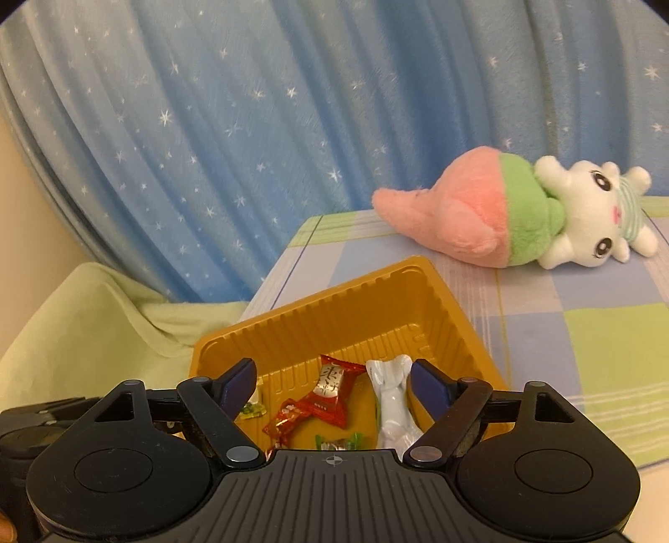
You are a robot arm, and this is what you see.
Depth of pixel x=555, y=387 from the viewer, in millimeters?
Around 220 mm.
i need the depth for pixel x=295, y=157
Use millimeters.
Around 575 mm.
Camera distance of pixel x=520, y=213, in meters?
Pixel x=520, y=213 sits about 0.26 m away.
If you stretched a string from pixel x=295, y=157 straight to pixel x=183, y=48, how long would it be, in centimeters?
Straight line: 35 cm.
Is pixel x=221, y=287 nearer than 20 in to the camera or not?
no
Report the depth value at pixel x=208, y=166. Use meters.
I'd say 0.64 m.
